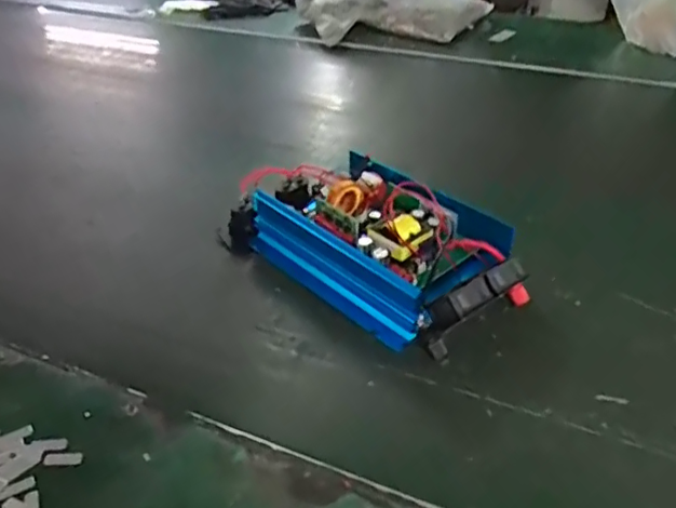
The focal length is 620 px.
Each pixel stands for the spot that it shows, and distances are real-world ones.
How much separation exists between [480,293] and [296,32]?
0.745 meters

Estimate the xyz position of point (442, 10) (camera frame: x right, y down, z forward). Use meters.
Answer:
(0.177, -0.414, 1.047)

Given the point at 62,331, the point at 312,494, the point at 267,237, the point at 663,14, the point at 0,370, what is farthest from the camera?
the point at 62,331

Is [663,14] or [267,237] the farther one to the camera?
[663,14]

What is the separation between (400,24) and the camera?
105.8cm

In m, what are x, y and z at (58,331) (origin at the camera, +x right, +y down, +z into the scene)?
(-0.538, 0.149, 1.186)

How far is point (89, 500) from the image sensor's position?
39.3cm

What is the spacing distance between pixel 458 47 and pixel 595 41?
233 mm

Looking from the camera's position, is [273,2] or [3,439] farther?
[273,2]

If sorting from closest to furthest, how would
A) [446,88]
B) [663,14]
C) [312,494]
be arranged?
[312,494], [663,14], [446,88]

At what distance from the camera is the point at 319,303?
604 mm

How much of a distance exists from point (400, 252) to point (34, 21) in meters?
0.775

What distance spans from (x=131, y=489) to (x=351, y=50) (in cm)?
84.2

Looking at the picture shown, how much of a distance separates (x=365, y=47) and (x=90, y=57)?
1.522 feet

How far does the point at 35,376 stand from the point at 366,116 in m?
0.770

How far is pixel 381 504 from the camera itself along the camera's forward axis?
0.390m

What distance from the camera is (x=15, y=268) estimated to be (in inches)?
41.15

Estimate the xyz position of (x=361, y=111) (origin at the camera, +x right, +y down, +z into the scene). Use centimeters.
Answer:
(4.1, -25.4, 109.9)

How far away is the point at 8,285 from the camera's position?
1.072 meters

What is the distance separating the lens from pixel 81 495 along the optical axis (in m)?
0.397

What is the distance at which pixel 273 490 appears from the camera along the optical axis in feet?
1.302

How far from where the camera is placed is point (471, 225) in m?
0.588

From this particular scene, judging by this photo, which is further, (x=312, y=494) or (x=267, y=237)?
(x=267, y=237)
